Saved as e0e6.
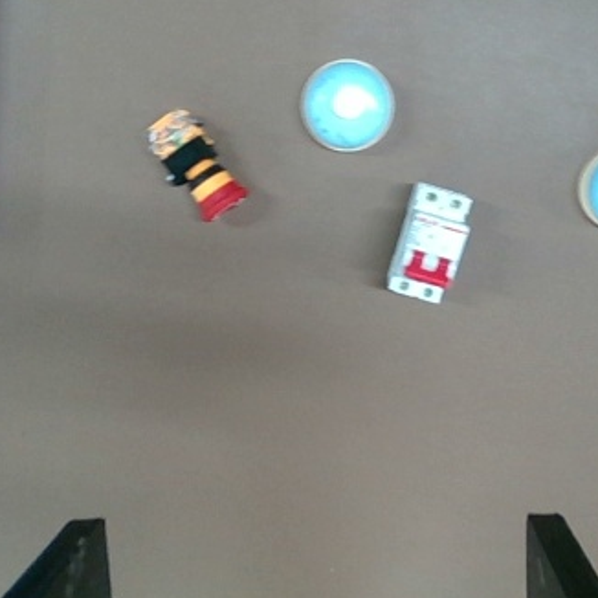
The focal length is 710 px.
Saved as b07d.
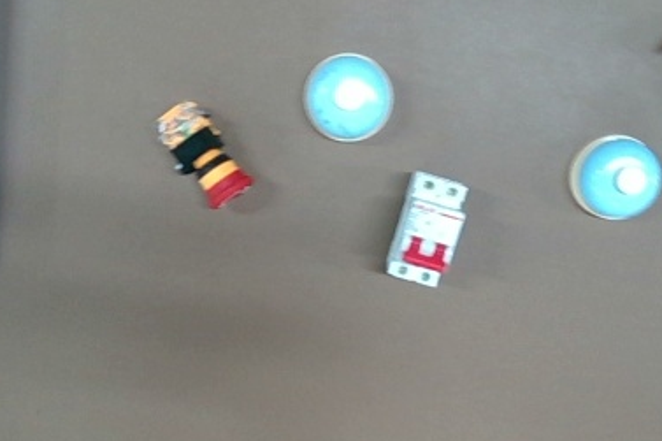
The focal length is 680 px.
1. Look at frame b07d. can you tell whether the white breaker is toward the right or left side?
Right.
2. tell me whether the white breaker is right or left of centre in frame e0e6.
Right.
